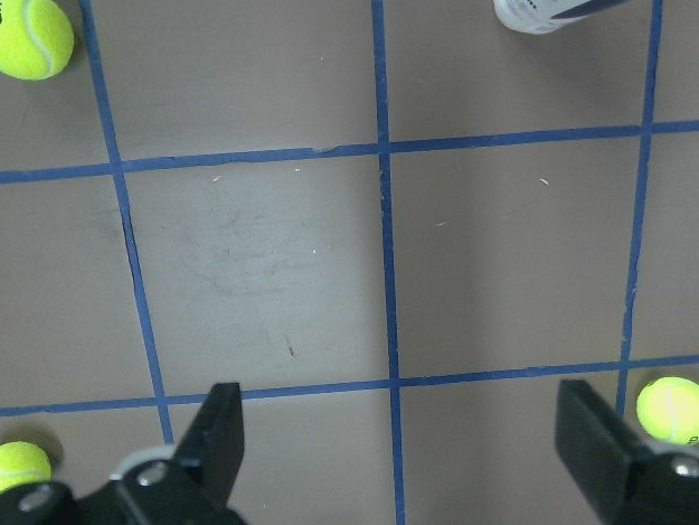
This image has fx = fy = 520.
### What distance separates point x=129, y=191 from the camera?
1: 47.0 cm
2: 121.5 cm
3: 75.6 cm
1

### need distance point x=96, y=83 to point x=329, y=450
1: 88.8 cm
2: 191.8 cm
3: 19.1 cm
4: 41.2 cm
4

### How far back from the lens is point x=421, y=322?
1: 26.2 cm
2: 51.2 cm
2

### Can you tell how far point x=491, y=375 is from the camera?
1: 53.0 cm
2: 12.1 cm
3: 19.8 cm
4: 32.4 cm
1

### How far off is point x=491, y=375 from point x=129, y=191?
1: 38.9 cm
2: 19.3 cm
1

### the depth at point x=236, y=265?
1: 49.1 cm
2: 87.1 cm
1

